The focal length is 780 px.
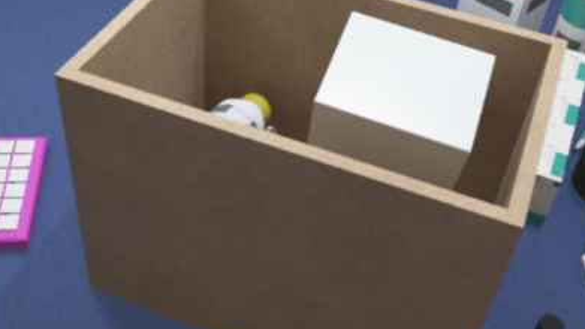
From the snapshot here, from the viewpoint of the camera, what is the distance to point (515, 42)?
572mm

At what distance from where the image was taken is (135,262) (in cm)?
59.8

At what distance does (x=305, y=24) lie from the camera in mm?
632

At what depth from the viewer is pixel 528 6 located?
0.882 m

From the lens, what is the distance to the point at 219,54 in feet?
2.258

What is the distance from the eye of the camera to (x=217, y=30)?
2.203ft

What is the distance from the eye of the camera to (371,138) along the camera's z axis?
510 mm

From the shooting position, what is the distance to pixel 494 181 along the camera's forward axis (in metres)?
0.662
